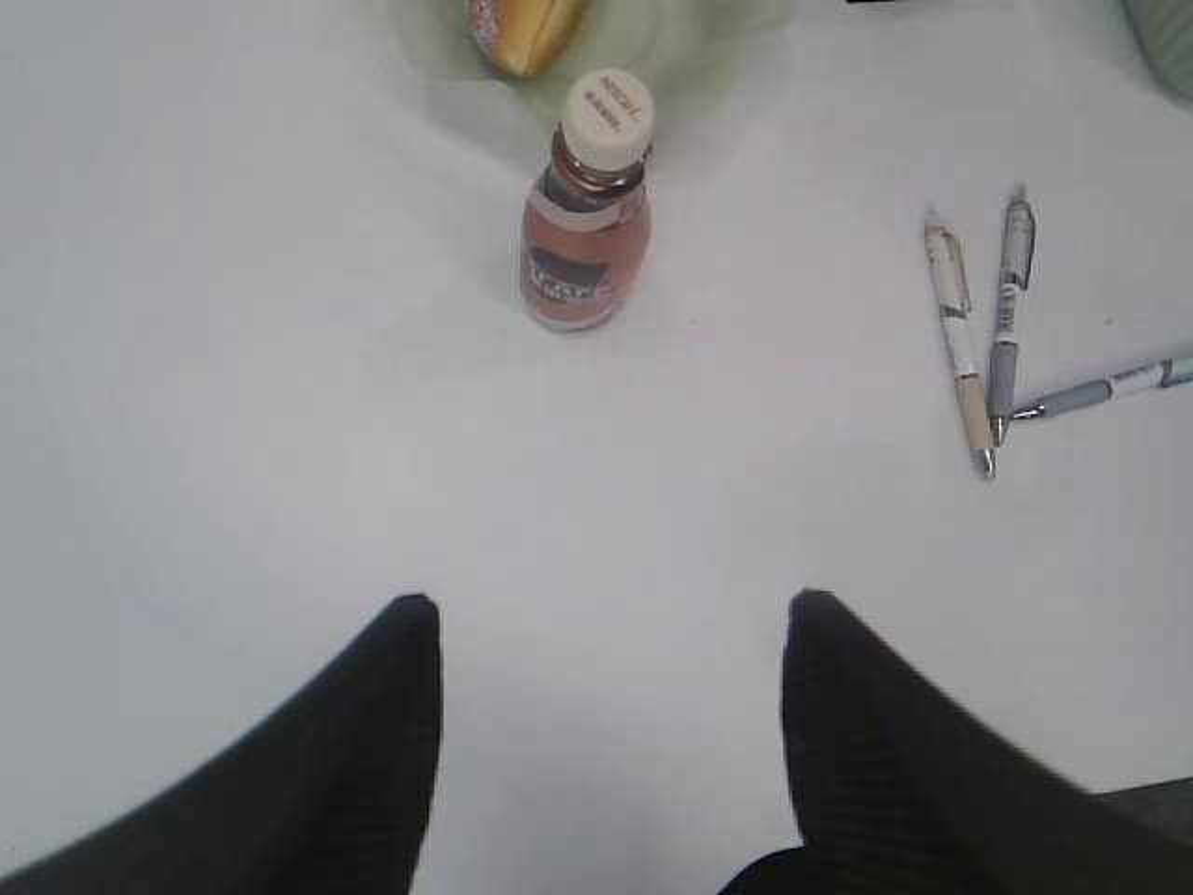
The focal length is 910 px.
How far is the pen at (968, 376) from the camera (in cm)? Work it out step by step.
Actual size ~ 15.1 cm
Edge pixels: (935, 210), (989, 479)
Size in the image = sqrt((989 - 935)**2 + (479 - 210)**2) = 274 px
Distance = focal length * actual size / size in the image = 910 * 15.1 / 274 = 50.1 cm
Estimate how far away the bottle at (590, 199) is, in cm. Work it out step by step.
Actual size ~ 4.9 cm
Edge pixels: (531, 195), (648, 204)
Size in the image = sqrt((648 - 531)**2 + (204 - 195)**2) = 117 px
Distance = focal length * actual size / size in the image = 910 * 4.9 / 117 = 38.1 cm
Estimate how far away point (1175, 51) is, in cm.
51.7
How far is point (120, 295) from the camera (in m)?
0.455
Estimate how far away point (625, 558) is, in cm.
44.9
